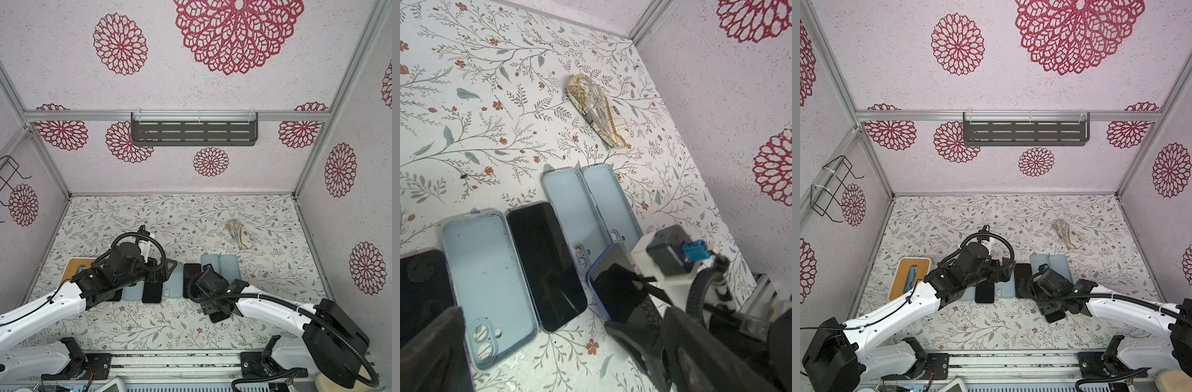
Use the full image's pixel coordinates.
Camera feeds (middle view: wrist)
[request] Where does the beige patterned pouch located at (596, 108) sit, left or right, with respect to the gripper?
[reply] Looks like right.
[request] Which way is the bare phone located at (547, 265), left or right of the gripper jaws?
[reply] Left, as far as I can tell.
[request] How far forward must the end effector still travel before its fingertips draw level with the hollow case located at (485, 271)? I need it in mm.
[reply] Something like 124 millimeters.
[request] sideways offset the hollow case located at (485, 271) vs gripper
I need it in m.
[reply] Something like 0.092 meters to the left.
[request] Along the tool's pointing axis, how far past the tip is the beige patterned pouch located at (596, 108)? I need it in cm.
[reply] 36.9 centimeters ahead.
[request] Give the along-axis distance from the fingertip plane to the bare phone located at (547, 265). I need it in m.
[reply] Looks like 0.151 meters.
